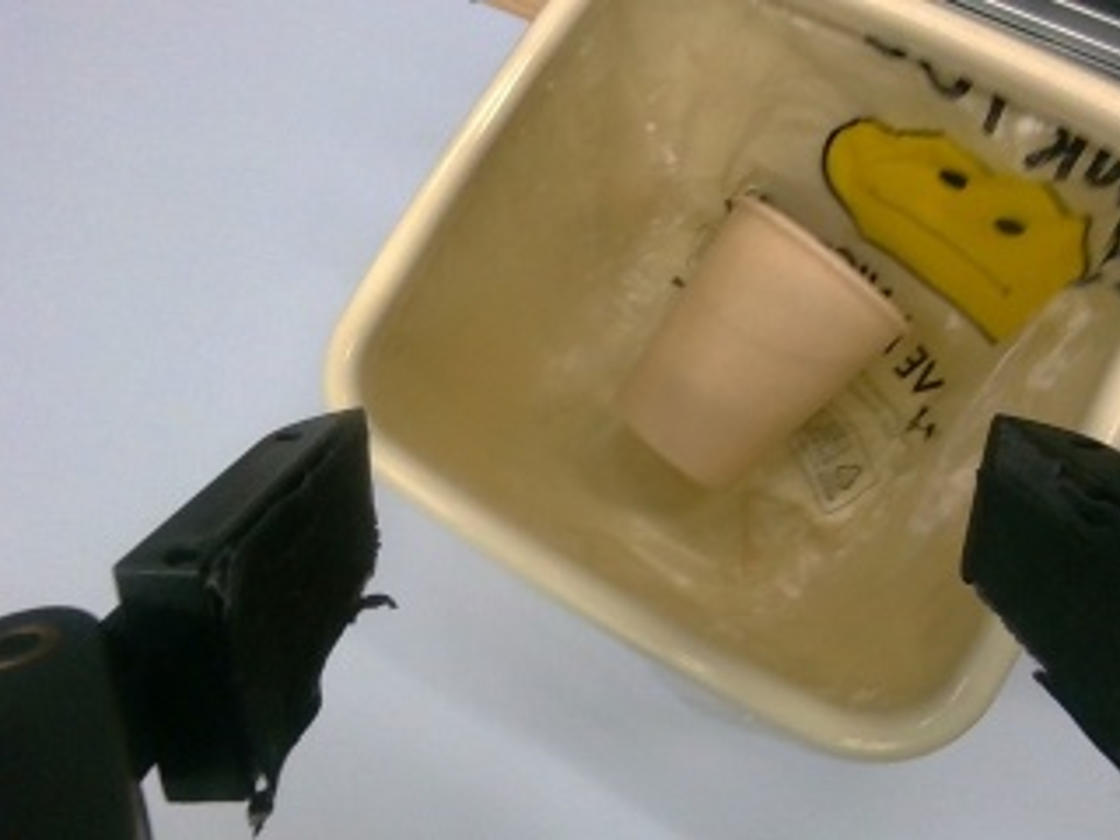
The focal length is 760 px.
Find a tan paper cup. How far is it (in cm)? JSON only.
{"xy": [778, 323], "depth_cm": 23.2}
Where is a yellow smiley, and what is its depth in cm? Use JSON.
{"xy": [978, 229], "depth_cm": 22.0}
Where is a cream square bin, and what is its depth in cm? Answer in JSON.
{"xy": [663, 103], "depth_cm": 24.3}
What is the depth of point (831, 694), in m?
0.15
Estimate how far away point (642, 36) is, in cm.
21.6
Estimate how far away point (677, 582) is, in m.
0.29
